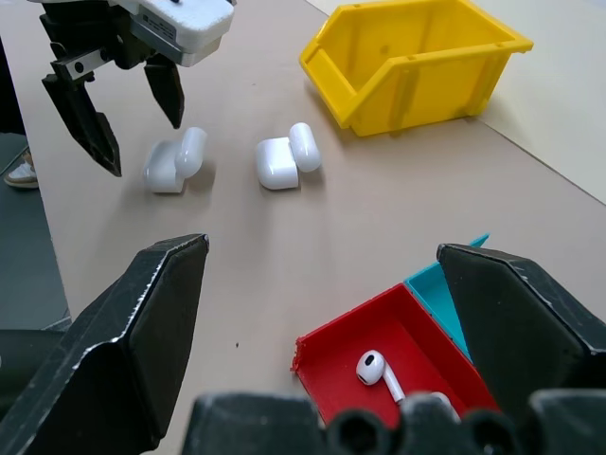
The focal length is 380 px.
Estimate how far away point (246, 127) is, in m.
0.346
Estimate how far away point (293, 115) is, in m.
0.358
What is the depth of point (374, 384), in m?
0.197
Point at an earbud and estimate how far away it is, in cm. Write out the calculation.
Position in the image: (371, 369)
Opposite edges: (360, 357), (402, 399)
Span in the image = √((402 − 360)² + (399 − 357)²) = 59 px
True span ≈ 2.9 cm
Distance = focal length × true span ÷ span in the image = 380 × 2.9 ÷ 59 = 18.7 cm
